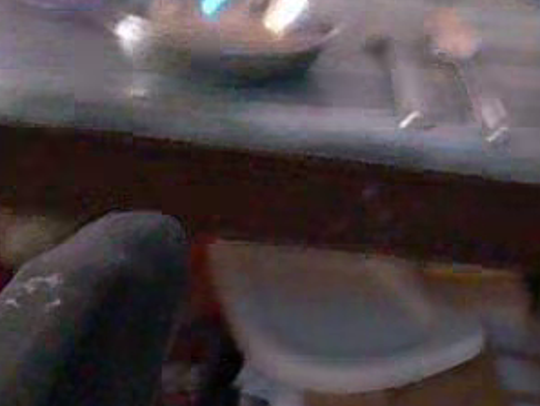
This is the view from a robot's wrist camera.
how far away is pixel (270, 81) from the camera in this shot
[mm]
roughly 407 mm
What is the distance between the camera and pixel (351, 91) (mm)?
roughly 424 mm
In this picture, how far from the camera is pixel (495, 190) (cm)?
roughly 37.7 cm
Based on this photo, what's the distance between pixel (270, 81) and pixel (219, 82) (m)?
roughly 0.030 m
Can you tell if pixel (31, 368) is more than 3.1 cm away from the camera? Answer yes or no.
yes
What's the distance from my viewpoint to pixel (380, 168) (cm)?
roughly 37.4 cm
